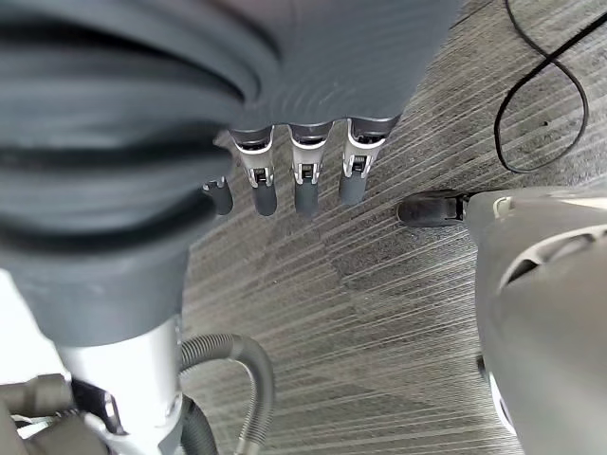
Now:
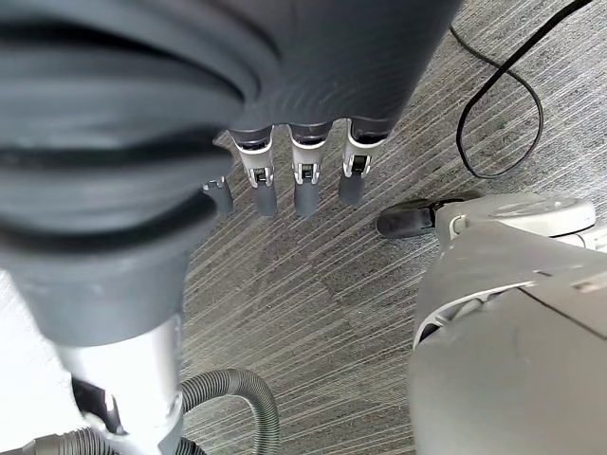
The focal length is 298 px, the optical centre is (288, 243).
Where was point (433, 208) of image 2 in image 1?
[461, 198]
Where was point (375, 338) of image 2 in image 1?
[378, 326]
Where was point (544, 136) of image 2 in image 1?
[587, 139]
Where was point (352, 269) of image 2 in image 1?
[365, 254]
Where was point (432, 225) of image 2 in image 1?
[456, 216]
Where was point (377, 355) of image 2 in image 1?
[379, 343]
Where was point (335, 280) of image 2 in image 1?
[346, 263]
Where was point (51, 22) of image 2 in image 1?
on the gripper
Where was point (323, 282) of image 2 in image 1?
[333, 264]
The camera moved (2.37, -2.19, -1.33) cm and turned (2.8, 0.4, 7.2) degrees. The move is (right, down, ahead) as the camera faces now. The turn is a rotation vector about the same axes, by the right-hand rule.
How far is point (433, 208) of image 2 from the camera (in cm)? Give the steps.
Match in image 1: (461, 198)
Lens distortion: small
Without the rotation = (461, 198) rotated by (-2.8, -0.4, -7.2) degrees = (451, 192)
Disparity in x = 451 - 433 = 18 px
Pixels from centre = 451 - 288 = 163 px
Depth = (focal length × move right - pixels from centre × move ahead) / disparity = (298 × 2.37 - 163 × (-1.33)) / 18 = (706.26 - (-216.79)) / 18 = 923.05 / 18 = 51.3 cm
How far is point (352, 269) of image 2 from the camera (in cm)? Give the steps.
Match in image 1: (365, 254)
Lens distortion: small
Without the rotation = (365, 254) rotated by (-2.8, -0.4, -7.2) degrees = (365, 259)
Disparity in x = 365 - 352 = 13 px
Pixels from centre = 365 - 288 = 77 px
Depth = (focal length × move right - pixels from centre × move ahead) / disparity = (298 × 2.37 - 77 × (-1.33)) / 13 = (706.26 - (-102.41)) / 13 = 808.67 / 13 = 62.2 cm
